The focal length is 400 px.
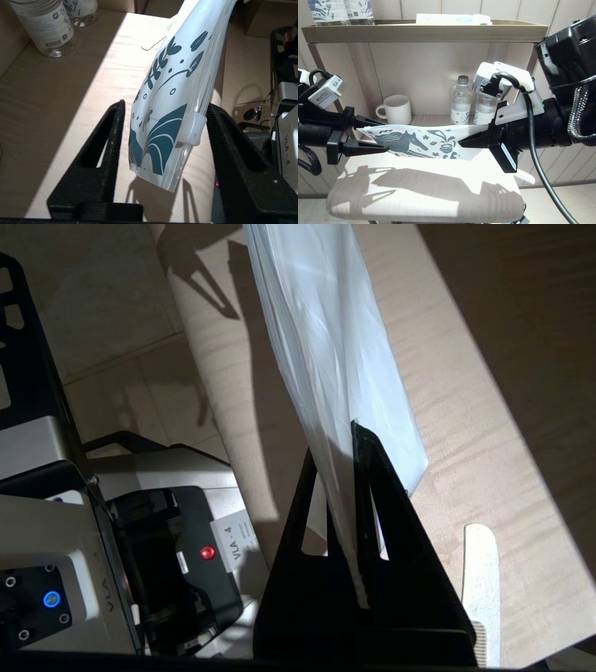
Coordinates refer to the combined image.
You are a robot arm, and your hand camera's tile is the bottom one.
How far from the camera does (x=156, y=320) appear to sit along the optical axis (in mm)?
1236

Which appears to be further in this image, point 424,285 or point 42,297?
point 42,297

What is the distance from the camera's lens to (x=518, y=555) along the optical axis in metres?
0.265

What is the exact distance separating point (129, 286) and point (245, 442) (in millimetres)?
1216

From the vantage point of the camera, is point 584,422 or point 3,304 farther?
point 3,304

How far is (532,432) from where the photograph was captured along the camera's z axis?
11.49 inches

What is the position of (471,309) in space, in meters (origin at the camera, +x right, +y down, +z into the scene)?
(0.139, -0.111, 0.314)

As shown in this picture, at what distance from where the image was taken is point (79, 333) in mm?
1242

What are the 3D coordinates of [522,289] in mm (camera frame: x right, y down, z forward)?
(181, -128, 315)

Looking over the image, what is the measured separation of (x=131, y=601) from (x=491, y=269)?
484mm

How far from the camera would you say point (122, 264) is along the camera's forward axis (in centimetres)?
129.8

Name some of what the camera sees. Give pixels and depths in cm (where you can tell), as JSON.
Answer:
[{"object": "comb", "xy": [481, 572], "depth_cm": 25.9}, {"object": "film", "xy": [325, 348]}]

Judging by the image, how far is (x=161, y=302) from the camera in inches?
49.30

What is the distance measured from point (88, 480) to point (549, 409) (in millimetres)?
470

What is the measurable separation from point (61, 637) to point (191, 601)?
47.3 cm

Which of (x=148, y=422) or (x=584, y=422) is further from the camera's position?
(x=148, y=422)

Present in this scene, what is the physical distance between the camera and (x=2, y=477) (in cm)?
42.2

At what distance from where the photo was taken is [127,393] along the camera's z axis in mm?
1181
